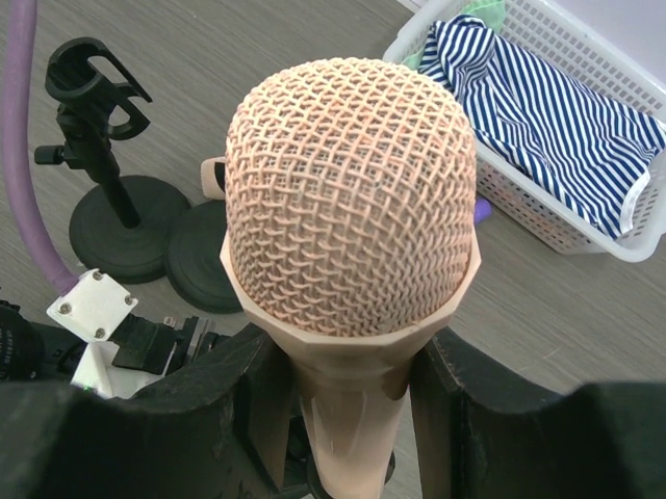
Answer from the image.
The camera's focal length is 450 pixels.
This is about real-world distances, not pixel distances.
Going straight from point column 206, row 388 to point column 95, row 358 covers 3.9 inches.
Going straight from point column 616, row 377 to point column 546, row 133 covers 12.0 inches.
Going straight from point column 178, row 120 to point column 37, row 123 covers 5.3 inches.
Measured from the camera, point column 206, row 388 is 3.0 inches away.
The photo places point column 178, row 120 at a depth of 19.9 inches.
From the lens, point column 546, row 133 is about 21.4 inches away.
